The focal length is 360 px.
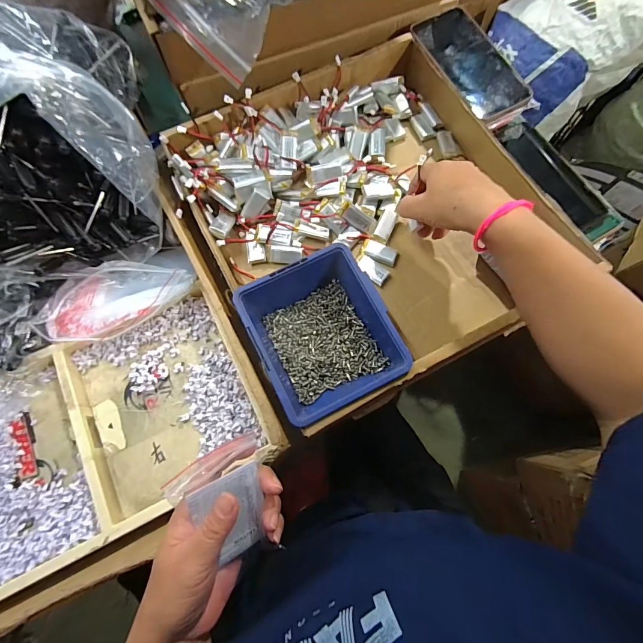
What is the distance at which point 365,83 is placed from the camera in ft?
1.53

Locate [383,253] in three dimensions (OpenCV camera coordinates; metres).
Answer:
(0.071, -0.077, 0.406)

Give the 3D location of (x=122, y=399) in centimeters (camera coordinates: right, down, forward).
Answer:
(-20.1, 7.9, 36.0)

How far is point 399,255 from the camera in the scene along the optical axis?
414 millimetres

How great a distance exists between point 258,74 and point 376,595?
55.3 centimetres

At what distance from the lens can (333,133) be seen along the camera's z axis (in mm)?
437

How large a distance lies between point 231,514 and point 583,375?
274 millimetres

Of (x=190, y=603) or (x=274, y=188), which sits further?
(x=274, y=188)

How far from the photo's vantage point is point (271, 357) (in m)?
0.35

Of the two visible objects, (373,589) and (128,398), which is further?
(128,398)

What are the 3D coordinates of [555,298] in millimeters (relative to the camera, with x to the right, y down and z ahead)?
(176, -17, 267)

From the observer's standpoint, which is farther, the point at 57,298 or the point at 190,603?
the point at 57,298

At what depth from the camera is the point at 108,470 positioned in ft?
1.10

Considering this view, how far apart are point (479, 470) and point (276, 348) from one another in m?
0.83

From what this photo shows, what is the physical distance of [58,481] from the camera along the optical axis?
0.34m

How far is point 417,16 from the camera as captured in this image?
465 millimetres

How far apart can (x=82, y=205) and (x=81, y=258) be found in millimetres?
60

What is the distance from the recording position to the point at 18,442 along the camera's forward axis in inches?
13.59

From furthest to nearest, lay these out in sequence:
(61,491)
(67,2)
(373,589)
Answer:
(67,2), (61,491), (373,589)

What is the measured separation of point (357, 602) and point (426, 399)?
91.8 cm

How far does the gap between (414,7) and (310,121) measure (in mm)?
221

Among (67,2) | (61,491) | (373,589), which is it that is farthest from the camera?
(67,2)

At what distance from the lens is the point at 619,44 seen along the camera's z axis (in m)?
0.85
